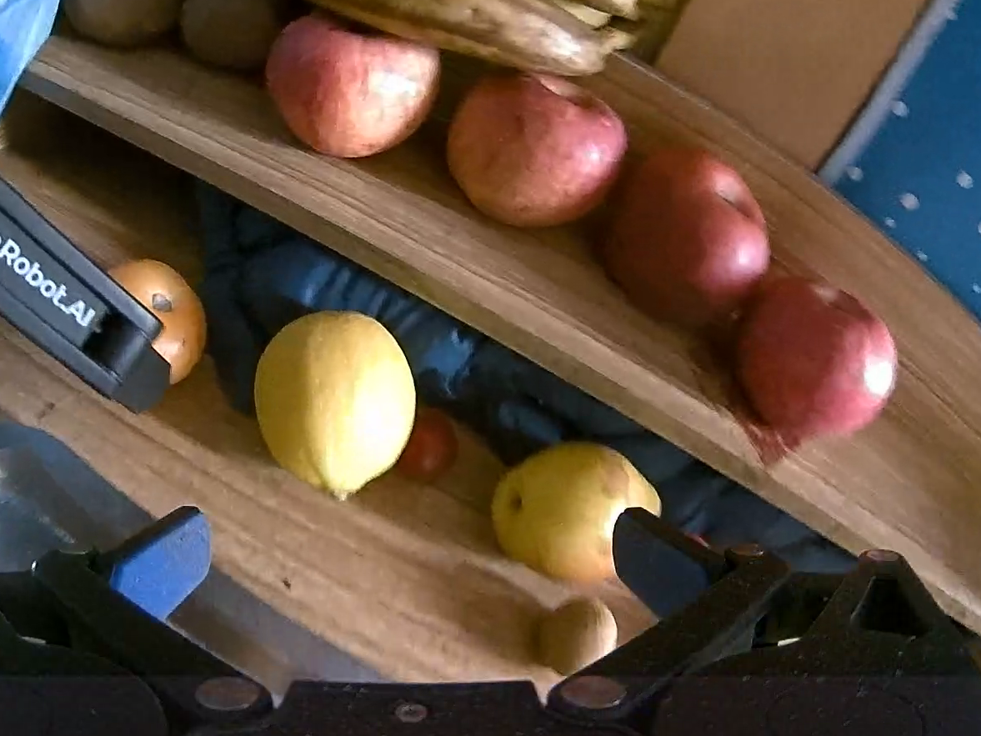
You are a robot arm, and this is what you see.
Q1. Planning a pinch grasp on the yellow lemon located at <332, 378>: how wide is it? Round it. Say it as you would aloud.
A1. five centimetres

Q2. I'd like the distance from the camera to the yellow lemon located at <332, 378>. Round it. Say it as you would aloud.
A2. twenty centimetres

